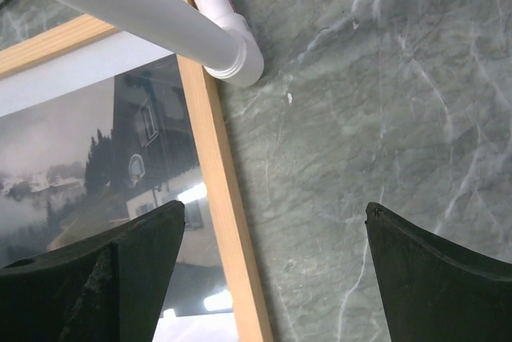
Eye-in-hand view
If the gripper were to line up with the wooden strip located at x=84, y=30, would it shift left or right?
It's left for the wooden strip located at x=84, y=30.

